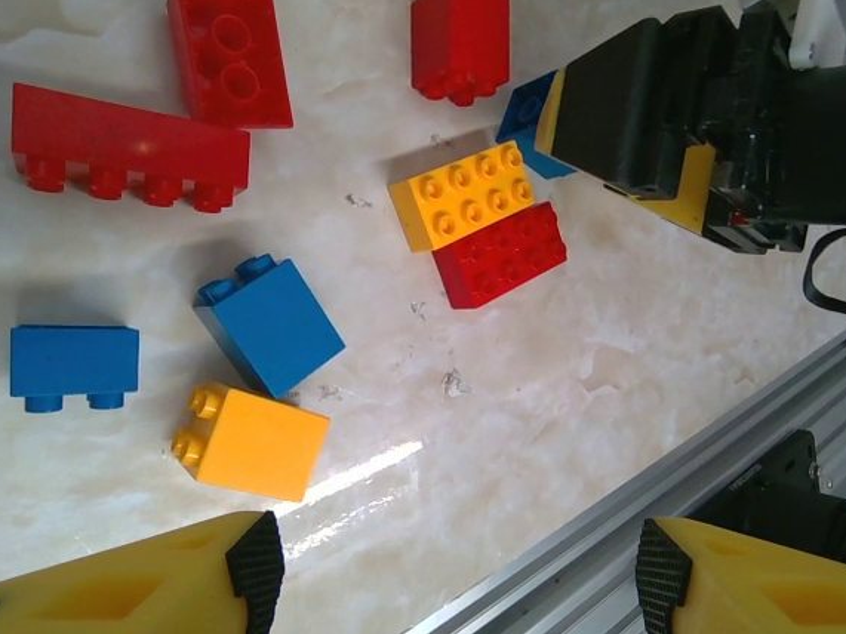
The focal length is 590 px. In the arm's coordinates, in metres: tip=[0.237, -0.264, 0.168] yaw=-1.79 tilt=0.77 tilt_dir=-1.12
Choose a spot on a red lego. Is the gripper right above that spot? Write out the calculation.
Red lego: at (111, 147)
Where the gripper would land: (234, 433)
Offset right in the picture ≈ -0.036 m
Offset up in the picture ≈ 0.087 m
Picture right, in the arm's axes = (cos(yaw), sin(yaw)) = (cos(-1.79), sin(-1.79)) = (-0.217, -0.976)
Picture up, in the arm's axes = (-sin(yaw), cos(yaw)) = (0.976, -0.217)
Move = offset right · picture right + offset up · picture up = -0.036 · (-0.217, -0.976) + 0.087 · (0.976, -0.217) = (0.093, 0.016) m
Target = tip + move = (0.237, -0.264) + (0.093, 0.016) = (0.330, -0.248) m
Length of the move = √(0.093² + 0.016²) = 0.094 m
Lined up (within 0.02 m)? 0.094 ≥ 0.02, so no
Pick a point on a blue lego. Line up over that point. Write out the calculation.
Blue lego: at (58, 362)
Where the gripper would land: (234, 433)
Offset right in the picture ≈ -0.048 m
Offset up in the picture ≈ 0.024 m
Picture right, in the arm's axes = (cos(yaw), sin(yaw)) = (cos(-1.79), sin(-1.79)) = (-0.217, -0.976)
Picture up, in the arm's axes = (-sin(yaw), cos(yaw)) = (0.976, -0.217)
Move = offset right · picture right + offset up · picture up = -0.048 · (-0.217, -0.976) + 0.024 · (0.976, -0.217) = (0.034, 0.042) m
Target = tip + move = (0.237, -0.264) + (0.034, 0.042) = (0.271, -0.222) m
Length of the move = √(0.034² + 0.042²) = 0.054 m
Lined up already (within 0.02 m)? 0.054 ≥ 0.02, so no
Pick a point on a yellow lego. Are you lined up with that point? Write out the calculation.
Yellow lego: at (446, 203)
Where the gripper would land: (234, 433)
Offset right in the picture ≈ 0.092 m
Offset up in the picture ≈ 0.088 m
Picture right, in the arm's axes = (cos(yaw), sin(yaw)) = (cos(-1.79), sin(-1.79)) = (-0.217, -0.976)
Picture up, in the arm's axes = (-sin(yaw), cos(yaw)) = (0.976, -0.217)
Move = offset right · picture right + offset up · picture up = 0.092 · (-0.217, -0.976) + 0.088 · (0.976, -0.217) = (0.066, -0.109) m
Target = tip + move = (0.237, -0.264) + (0.066, -0.109) = (0.303, -0.373) m
Length of the move = √(0.066² + (-0.109)²) = 0.127 m
Lined up (within 0.02 m)? 0.127 ≥ 0.02, so no
